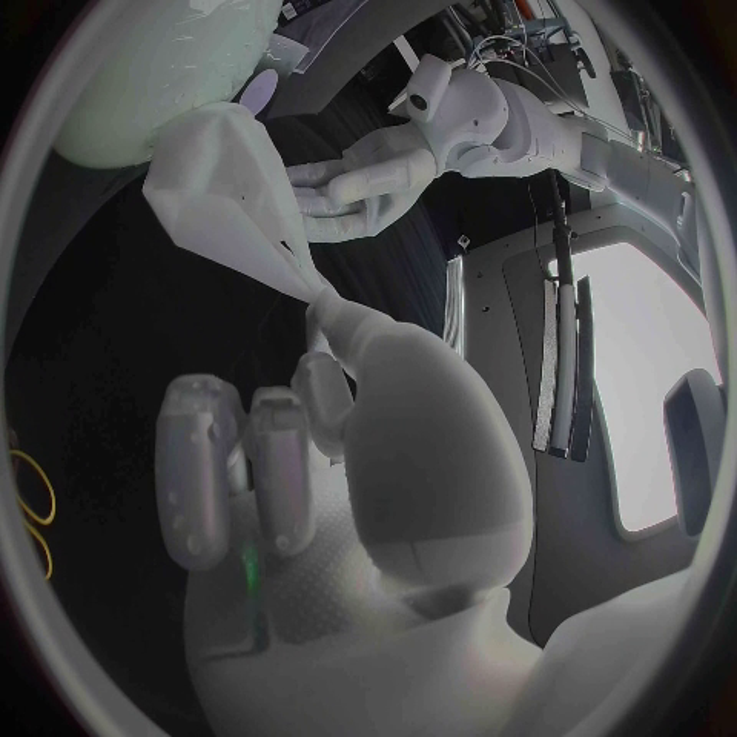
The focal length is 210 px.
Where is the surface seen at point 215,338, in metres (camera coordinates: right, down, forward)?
(-0.405, -0.065, 0.485)

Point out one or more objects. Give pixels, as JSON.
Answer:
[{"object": "balloon", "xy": [146, 77]}, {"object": "mask", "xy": [231, 192]}]

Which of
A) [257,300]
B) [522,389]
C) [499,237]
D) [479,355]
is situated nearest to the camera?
[257,300]

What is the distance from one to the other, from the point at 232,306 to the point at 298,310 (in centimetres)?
24.9

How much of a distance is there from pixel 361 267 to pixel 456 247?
2.209 m

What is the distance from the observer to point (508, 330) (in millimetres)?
1545

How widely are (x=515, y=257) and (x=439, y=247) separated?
3.309 feet

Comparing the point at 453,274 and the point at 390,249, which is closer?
the point at 390,249

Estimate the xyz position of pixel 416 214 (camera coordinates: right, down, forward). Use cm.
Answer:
(59.8, -135.7, 200.2)

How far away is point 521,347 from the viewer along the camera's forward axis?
4.558ft

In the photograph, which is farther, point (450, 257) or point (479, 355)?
point (450, 257)

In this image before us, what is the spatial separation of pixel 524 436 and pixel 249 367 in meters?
1.520

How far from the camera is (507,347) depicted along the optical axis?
1486mm

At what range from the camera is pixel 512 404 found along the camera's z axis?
1.243 meters

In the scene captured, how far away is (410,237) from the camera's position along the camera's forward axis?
1.742 metres

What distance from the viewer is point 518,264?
1.799 metres

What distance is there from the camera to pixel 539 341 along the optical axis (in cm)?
127.0

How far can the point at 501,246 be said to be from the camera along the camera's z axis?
2.140 metres
